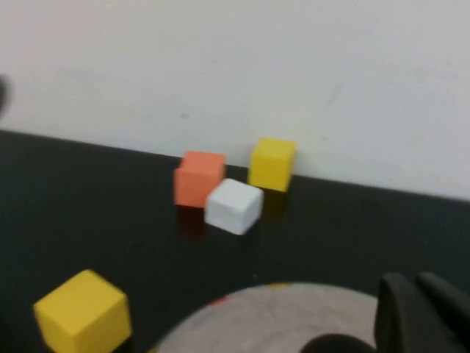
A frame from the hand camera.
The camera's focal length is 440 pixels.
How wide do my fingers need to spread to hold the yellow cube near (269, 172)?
0.037m

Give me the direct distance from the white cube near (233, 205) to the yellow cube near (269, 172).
0.070m

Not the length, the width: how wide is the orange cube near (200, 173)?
0.040m

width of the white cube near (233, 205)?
0.046m

